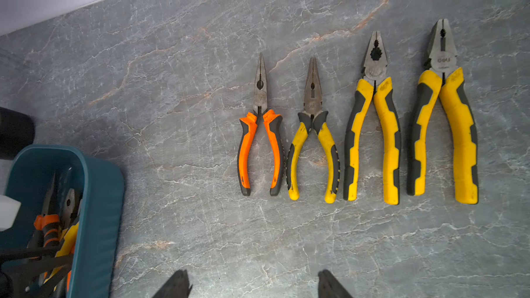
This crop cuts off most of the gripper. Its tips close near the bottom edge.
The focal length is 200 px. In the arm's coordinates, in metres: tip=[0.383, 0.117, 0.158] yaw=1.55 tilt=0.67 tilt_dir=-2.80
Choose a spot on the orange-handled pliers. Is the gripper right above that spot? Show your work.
Orange-handled pliers: at (272, 119)
Spot straight below the gripper: (285, 236)
Offset right in the image ≈ -0.009 m
Offset up in the image ≈ 0.129 m
Image right, in the arm's axes = (cos(yaw), sin(yaw)) = (cos(1.55), sin(1.55)) = (0.021, 1.000)
Image up, in the arm's axes = (-sin(yaw), cos(yaw)) = (-1.000, 0.021)
Move = offset right * image right + offset up * image up = -0.009 * (0.021, 1.000) + 0.129 * (-1.000, 0.021) = (-0.129, -0.006) m
New position = tip + move = (0.383, 0.117) + (-0.129, -0.006) = (0.254, 0.111) m
Distance to move = sqrt((-0.129)^2 + (-0.006)^2) = 0.129 m
Lined up (within 0.02 m)? 0.129 >= 0.02, so no
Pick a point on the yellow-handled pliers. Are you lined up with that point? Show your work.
Yellow-handled pliers: at (374, 87)
Spot straight below the gripper: (285, 236)
Offset right in the image ≈ 0.103 m
Offset up in the image ≈ 0.155 m
Image right, in the arm's axes = (cos(yaw), sin(yaw)) = (cos(1.55), sin(1.55)) = (0.021, 1.000)
Image up, in the arm's axes = (-sin(yaw), cos(yaw)) = (-1.000, 0.021)
Move = offset right * image right + offset up * image up = 0.103 * (0.021, 1.000) + 0.155 * (-1.000, 0.021) = (-0.153, 0.106) m
New position = tip + move = (0.383, 0.117) + (-0.153, 0.106) = (0.230, 0.223) m
Distance to move = sqrt((-0.153)^2 + 0.106^2) = 0.186 m
Lined up (within 0.02 m)? 0.186 >= 0.02, so no
